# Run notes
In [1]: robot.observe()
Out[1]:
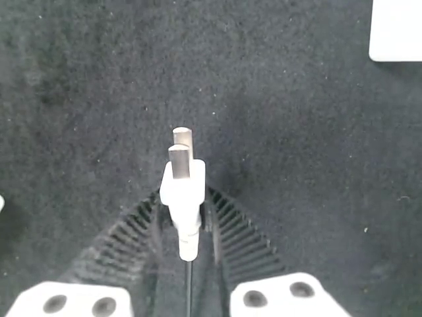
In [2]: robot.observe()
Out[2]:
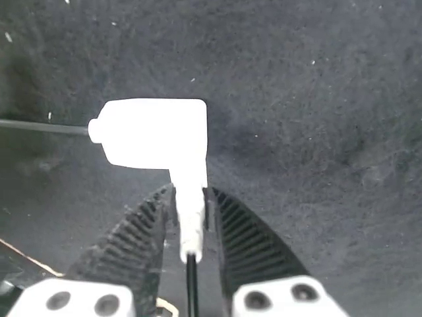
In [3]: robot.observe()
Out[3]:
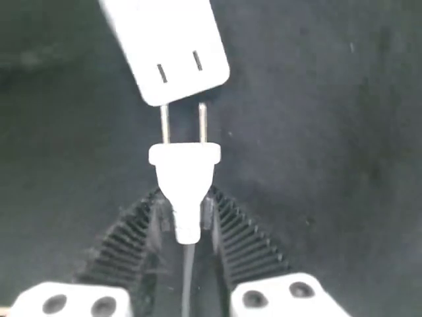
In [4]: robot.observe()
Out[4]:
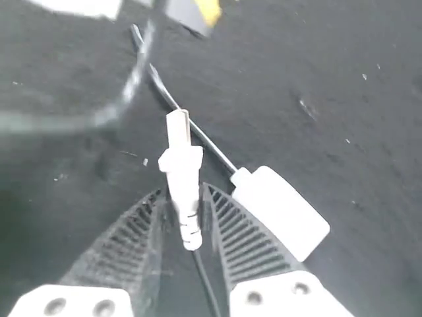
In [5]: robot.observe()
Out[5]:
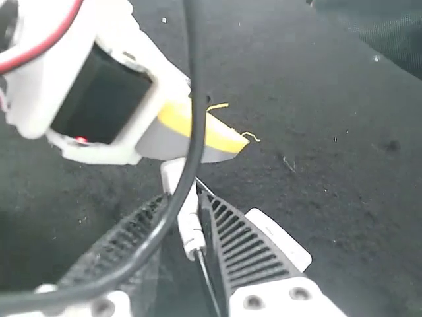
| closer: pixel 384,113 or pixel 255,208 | pixel 255,208 |
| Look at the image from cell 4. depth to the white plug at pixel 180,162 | 115 millimetres |
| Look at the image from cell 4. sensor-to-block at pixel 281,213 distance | 162 millimetres |
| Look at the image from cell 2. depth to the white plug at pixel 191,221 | 123 millimetres |
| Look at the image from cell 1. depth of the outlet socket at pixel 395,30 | 130 millimetres |
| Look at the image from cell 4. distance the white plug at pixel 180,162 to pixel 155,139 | 73 millimetres |
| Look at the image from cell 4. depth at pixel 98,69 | 197 millimetres |
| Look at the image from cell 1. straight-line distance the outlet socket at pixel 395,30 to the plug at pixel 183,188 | 114 millimetres |
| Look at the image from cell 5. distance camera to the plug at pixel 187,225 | 121 millimetres |
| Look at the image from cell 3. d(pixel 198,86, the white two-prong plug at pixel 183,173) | 32 millimetres |
